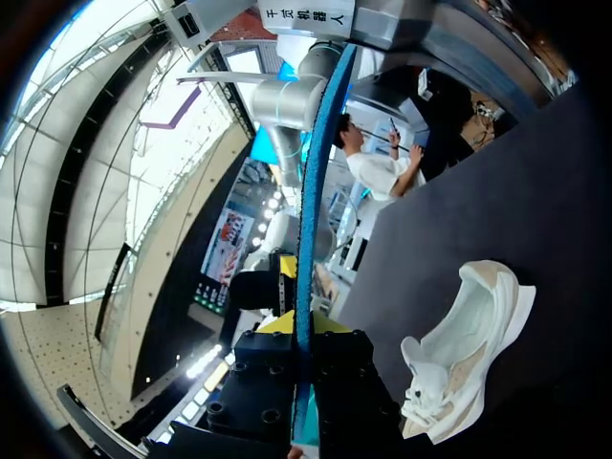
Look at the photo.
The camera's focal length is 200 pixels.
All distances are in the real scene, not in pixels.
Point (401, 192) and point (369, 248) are 40 cm apart.
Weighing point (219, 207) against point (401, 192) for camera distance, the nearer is point (401, 192).
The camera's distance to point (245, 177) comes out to 614 cm.
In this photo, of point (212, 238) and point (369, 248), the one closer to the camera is point (369, 248).
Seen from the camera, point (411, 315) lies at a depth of 41 cm.
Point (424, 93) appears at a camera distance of 129 cm.
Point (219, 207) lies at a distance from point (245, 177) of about 126 cm.
